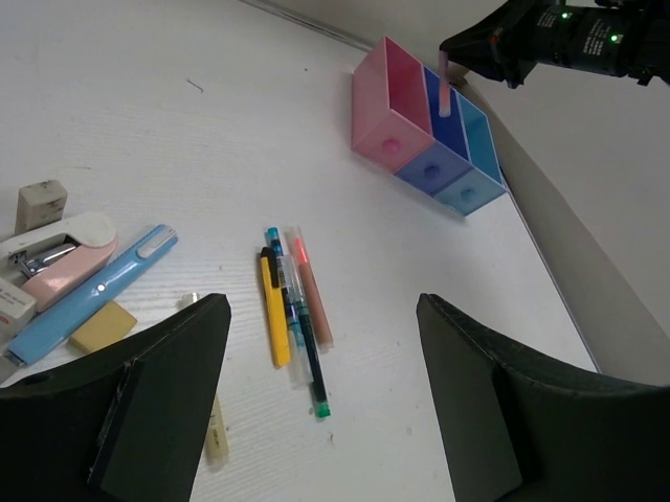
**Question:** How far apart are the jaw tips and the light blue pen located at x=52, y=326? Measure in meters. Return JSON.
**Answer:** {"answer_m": 0.187}

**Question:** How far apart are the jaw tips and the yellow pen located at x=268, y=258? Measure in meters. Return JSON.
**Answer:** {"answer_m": 0.212}

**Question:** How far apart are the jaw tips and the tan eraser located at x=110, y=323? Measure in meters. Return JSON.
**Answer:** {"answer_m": 0.176}

